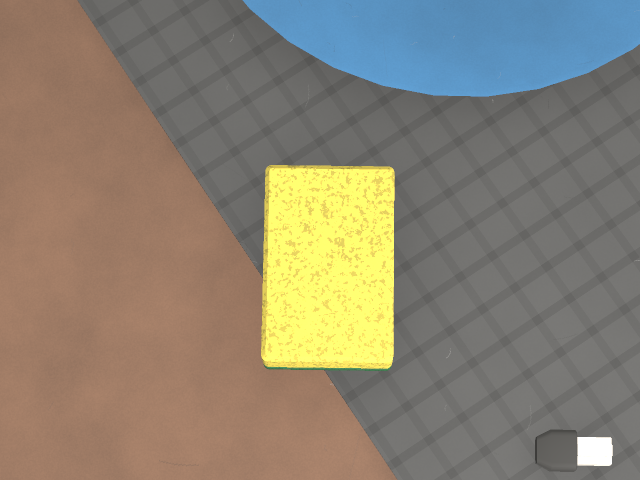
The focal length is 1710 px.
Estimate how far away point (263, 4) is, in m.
0.773
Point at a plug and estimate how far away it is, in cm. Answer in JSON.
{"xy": [571, 451], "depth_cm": 73.4}
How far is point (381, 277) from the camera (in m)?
0.737
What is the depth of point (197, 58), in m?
0.788
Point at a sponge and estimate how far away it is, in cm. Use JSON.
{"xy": [328, 268], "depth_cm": 73.8}
